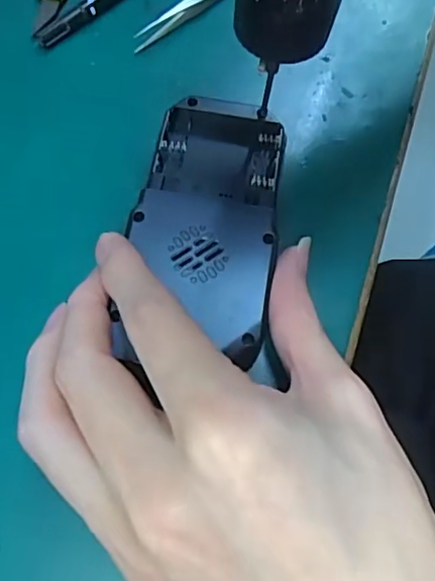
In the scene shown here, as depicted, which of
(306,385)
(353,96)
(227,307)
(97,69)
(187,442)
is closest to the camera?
(187,442)

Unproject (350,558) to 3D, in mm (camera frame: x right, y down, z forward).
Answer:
(33, 65, 154)

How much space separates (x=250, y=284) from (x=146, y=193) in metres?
0.054

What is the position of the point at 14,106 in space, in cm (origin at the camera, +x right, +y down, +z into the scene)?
(-9.4, -8.5, 25.2)

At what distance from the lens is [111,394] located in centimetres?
17.3

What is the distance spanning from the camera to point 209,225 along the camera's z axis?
21.6 cm

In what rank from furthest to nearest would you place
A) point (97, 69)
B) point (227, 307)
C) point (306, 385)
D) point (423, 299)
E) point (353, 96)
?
point (423, 299), point (353, 96), point (97, 69), point (227, 307), point (306, 385)

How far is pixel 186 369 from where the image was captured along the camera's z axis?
158 millimetres

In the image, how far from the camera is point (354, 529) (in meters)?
0.155

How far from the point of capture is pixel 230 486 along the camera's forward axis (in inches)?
5.81

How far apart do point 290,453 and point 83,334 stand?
0.075 meters

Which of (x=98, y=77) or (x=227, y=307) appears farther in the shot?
(x=98, y=77)

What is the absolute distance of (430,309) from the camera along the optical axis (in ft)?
1.345

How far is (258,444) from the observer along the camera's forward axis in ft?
0.485

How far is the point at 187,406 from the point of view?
15.1 centimetres

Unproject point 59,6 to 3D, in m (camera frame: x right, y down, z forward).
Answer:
(-0.078, -0.139, 0.260)

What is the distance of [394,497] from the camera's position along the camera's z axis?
6.46 inches

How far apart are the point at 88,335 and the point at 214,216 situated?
0.066m

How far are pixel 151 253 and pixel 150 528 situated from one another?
0.093 metres

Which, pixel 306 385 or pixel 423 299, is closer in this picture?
pixel 306 385

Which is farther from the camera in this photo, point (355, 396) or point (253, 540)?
point (355, 396)

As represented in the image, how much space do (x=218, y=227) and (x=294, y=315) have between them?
0.043 meters

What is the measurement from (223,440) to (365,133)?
20.8cm
